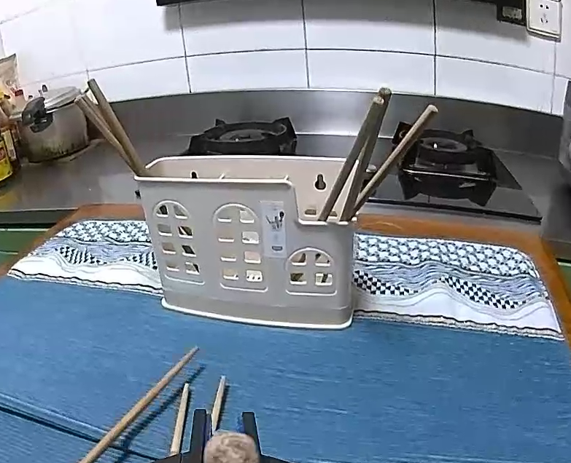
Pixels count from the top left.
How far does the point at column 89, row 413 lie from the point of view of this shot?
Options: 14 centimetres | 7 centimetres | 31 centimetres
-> 31 centimetres
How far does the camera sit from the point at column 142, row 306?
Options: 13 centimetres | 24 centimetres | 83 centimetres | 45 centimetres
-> 45 centimetres
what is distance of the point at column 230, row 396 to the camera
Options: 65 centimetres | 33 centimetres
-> 33 centimetres
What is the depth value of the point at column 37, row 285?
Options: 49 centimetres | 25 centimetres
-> 49 centimetres
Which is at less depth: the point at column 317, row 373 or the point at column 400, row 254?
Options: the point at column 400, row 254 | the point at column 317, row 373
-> the point at column 317, row 373
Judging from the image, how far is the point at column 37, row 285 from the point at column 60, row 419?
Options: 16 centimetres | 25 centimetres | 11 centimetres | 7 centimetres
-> 25 centimetres
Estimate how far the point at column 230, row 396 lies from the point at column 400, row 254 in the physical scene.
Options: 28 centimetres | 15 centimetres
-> 28 centimetres
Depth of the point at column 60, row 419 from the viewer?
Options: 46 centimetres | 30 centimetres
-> 30 centimetres
